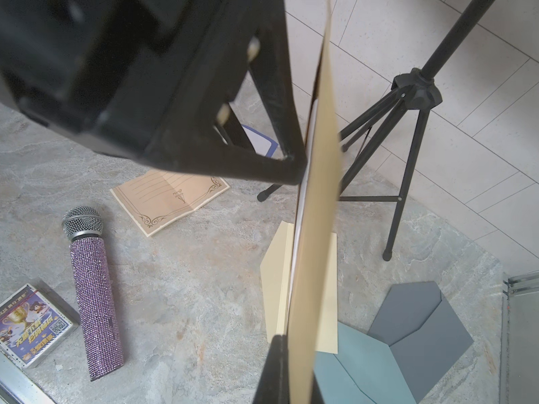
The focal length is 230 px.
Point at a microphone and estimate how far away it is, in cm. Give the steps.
Location: (83, 223)
Edge pixels: (79, 206), (109, 372)
Size in the image = sqrt((109 - 79)^2 + (372 - 206)^2) = 169 px
Physical size: about 23.2 cm
Depth = focal length * physical size / size in the image = 230 * 23.2 / 169 = 31.6 cm
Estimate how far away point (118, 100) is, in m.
0.059
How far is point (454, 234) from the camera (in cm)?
61.4
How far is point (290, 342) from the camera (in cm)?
8.6
